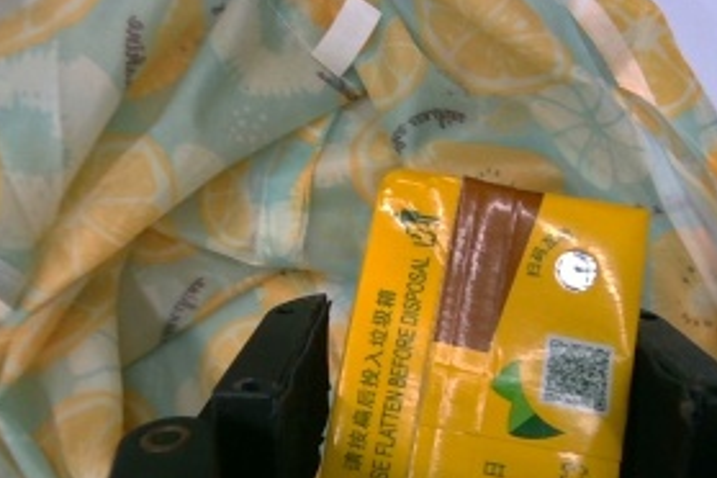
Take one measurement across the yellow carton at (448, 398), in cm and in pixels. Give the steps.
Physical size ≈ 3.6 cm
Edges: (340, 383), (623, 424)
Size in the image = √((623 − 340)² + (424 − 383)²) = 286 px
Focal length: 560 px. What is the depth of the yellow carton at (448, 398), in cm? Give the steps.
Depth = focal length × physical size ÷ size in the image = 560 × 3.6 ÷ 286 = 7.0 cm
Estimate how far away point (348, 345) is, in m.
0.07
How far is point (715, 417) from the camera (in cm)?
6.7
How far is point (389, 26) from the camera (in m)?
0.15
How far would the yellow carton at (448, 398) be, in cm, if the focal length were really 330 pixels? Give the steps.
Depth = focal length × physical size ÷ size in the image = 330 × 3.6 ÷ 286 = 4.2 cm
